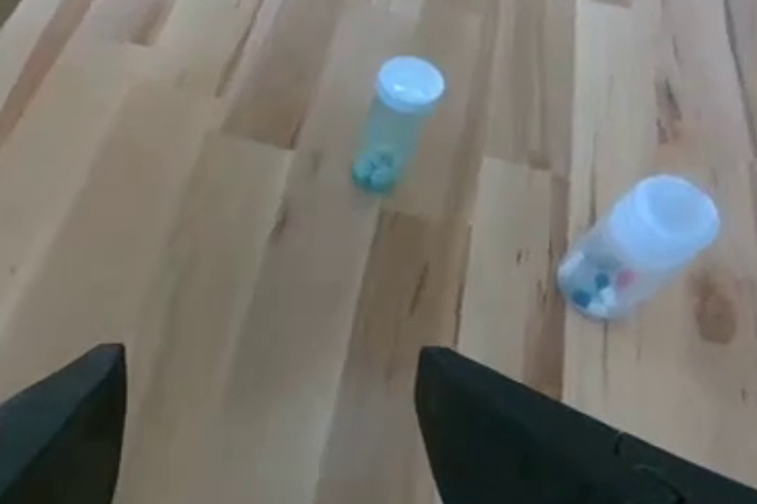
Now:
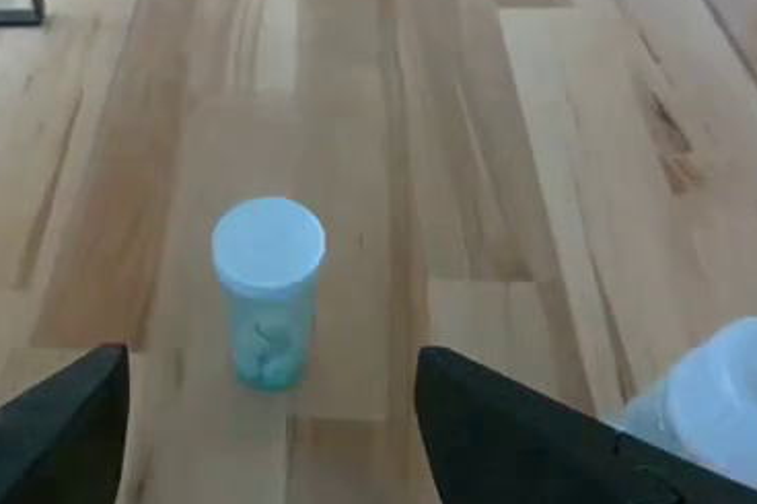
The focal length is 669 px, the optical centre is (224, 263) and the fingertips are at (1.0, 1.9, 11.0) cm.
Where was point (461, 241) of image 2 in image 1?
[510, 139]
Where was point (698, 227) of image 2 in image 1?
[666, 166]
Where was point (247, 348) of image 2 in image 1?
[371, 153]
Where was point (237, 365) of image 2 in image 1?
[355, 171]
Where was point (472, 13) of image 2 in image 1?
out of view
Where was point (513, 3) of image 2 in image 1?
out of view
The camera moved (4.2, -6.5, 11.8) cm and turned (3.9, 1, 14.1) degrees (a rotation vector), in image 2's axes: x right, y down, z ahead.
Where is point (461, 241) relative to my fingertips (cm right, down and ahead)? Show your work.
Match in image 1: (510, 139)
Lens distortion: small
Corrected for the turn = (510, 139) rotated by (-3.9, -1, -14.1) degrees = (460, 123)
Disparity in y = 123 − 241 = -118 px
Pixels from centre = 123 − 263 = -140 px
Depth = (focal length × move down − pixels from centre × move ahead) / disparity = (669 × (-6.5) − (-140) × 11.8) / (-118) = (-4348.5 − (-1652)) / (-118) = -2696.5 / (-118) = 22.9 cm
Right of the camera = (x − centre x) × depth / focal length = (461 − 224) × 22.9 / 669 = 8.1 cm
Down from the camera = (y − centre y) × depth / focal length = (241 − 263) × 22.9 / 669 = -0.8 cm
Offset = (right, down, depth) − fingertips = (8.1, -0.8, 22.9) − (1.0, 1.9, 11.0) = (7.1, -2.7, 11.9) cm
If I closed now, would that point be between the fingertips? no
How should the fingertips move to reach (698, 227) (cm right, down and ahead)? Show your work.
Match in image 1: (666, 166)
Lens distortion: small
Corrected for the turn = (666, 166) rotated by (-3.9, -1, -14.1) degrees = (614, 112)
Disparity in y = 112 − 227 = -115 px
Pixels from centre = 112 − 263 = -151 px
Depth = (focal length × move down − pixels from centre × move ahead) / disparity = (669 × (-6.5) − (-151) × 11.8) / (-115) = (-4348.5 − (-1781.8)) / (-115) = -2566.7 / (-115) = 22.3 cm
Right of the camera ≈ 16.0 cm
Down from the camera ≈ -1.2 cm
Offset = (right, down, depth) − fingertips = (16.0, -1.2, 22.3) − (1.0, 1.9, 11.0) = (15.0, -3.1, 11.3) cm
If I closed now, would that point be between the fingertips? no
